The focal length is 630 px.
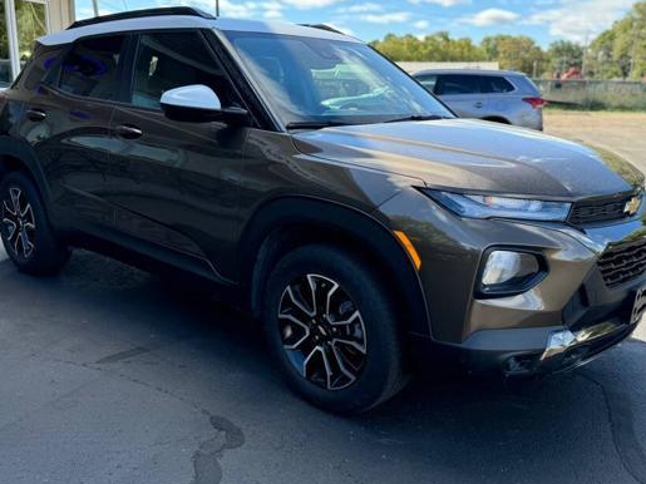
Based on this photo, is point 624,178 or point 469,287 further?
point 624,178

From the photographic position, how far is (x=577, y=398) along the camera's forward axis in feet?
10.9

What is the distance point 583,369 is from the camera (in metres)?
3.65

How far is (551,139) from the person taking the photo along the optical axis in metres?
3.38

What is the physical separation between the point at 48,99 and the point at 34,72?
0.42 metres

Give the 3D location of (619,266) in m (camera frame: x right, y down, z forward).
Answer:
(1.27, 0.10, 2.70)

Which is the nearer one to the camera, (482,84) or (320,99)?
(320,99)

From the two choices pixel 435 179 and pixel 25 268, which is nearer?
pixel 435 179

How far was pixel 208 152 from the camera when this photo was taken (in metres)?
3.26

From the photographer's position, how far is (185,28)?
3.57 meters

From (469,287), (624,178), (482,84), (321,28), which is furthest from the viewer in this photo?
(482,84)

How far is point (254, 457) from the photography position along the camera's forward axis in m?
2.75

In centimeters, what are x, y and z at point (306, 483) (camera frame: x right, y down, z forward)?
(-7, 99, 260)

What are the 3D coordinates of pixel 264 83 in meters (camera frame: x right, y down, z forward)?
(-0.31, -0.82, 3.24)

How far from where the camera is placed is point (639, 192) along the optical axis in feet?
9.84

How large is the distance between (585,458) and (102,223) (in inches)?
121

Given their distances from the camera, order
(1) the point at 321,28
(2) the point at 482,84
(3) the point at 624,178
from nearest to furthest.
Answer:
(3) the point at 624,178 → (1) the point at 321,28 → (2) the point at 482,84

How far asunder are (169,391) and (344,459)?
1050 mm

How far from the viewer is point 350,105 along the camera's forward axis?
352 cm

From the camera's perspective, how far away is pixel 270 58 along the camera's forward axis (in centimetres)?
344

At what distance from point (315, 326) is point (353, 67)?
1.75 m

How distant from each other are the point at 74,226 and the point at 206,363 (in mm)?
1470

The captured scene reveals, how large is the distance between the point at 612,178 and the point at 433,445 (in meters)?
1.47
